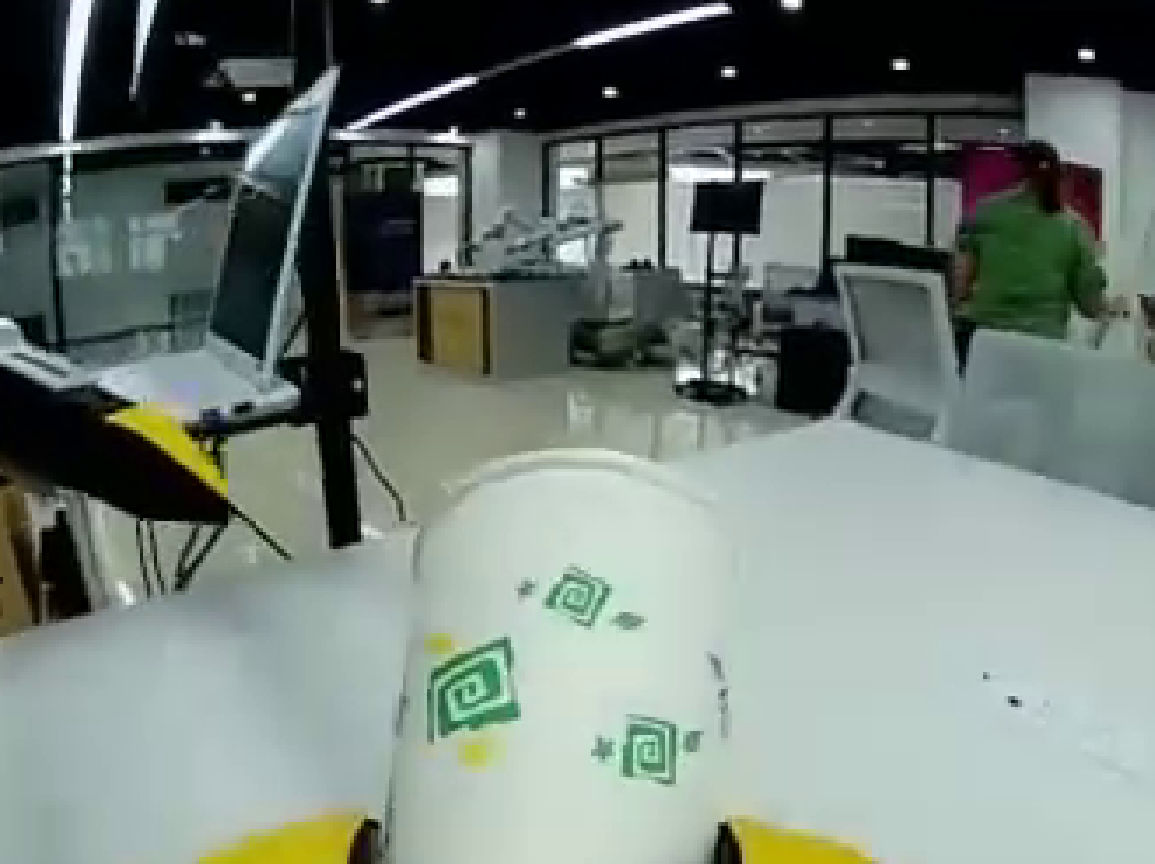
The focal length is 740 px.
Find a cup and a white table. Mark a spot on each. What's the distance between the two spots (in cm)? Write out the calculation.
Cup: pixel (551, 708), depth ≈ 10.0 cm
White table: pixel (1097, 725), depth ≈ 35.7 cm
Difference across the image ≈ 38.4 cm
Depth difference = 35.7 - 10.0 = 25.7 cm
Total distance = sqrt(difference across the image^2 + depth difference^2) = sqrt(38.4^2 + 25.7^2) = 46.2 cm
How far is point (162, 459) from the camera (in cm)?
19.4
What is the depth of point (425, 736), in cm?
10.5
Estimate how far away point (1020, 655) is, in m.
0.449
